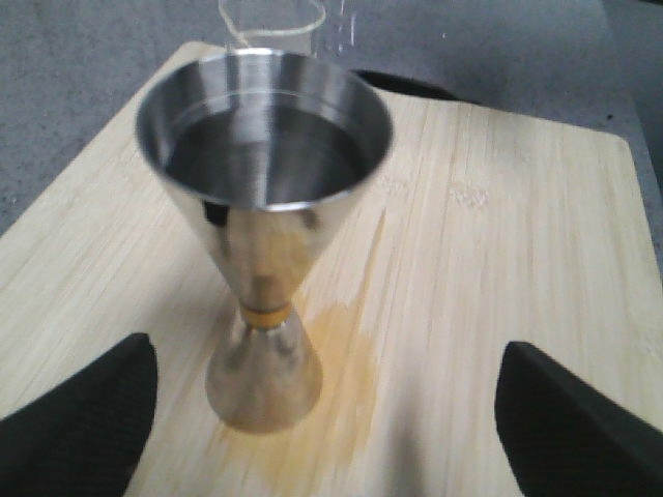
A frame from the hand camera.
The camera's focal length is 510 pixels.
Prompt: What's the z-distance of the spot at (4, 21) from the camera in inches?
Response: 13.8 inches

Prompt: Depth estimate for the yellowish wet stain seen at (342, 353), please. Measure in inches.
Response: 7.6 inches

Prompt: Of the jigger seen at (264, 260) and the spot at (393, 279), which has the smaller depth?
Response: The jigger seen at (264, 260)

Prompt: am i right that the spot at (377, 403) is further from camera than the spot at (597, 235)
(Y/N)
Response: N

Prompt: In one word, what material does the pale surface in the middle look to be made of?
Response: Wood

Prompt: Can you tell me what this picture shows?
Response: A shiny double-ended metal measuring cup stands on a light board with a damp patch beside it, with two dark gripper fingers at the lower edges.

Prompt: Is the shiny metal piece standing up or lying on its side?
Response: Standing upright

